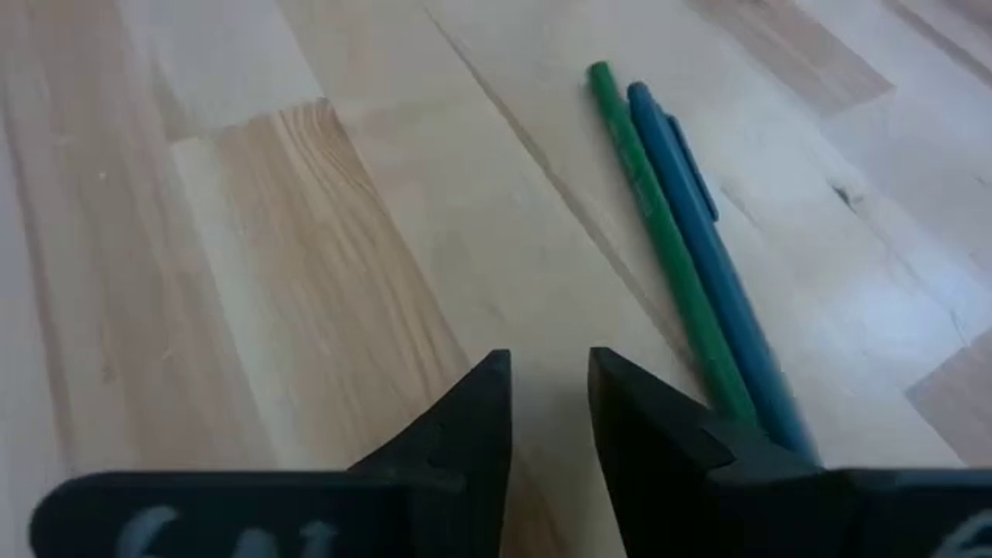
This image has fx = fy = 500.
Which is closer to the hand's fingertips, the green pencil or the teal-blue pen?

green pencil

